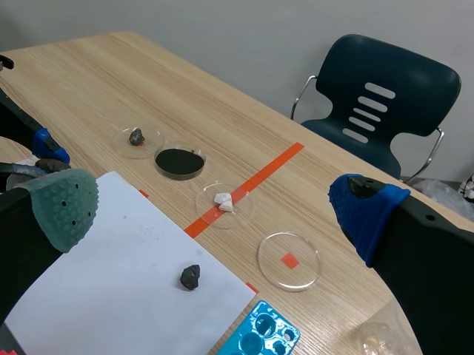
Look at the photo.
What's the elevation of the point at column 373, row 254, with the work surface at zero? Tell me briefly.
It's 28.7 cm up.
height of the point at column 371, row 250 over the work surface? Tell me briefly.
It's 28.8 cm up.
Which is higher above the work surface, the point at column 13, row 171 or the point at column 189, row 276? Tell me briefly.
It's the point at column 13, row 171.
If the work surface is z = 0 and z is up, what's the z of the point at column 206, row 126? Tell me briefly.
Its height is 0.0 cm.
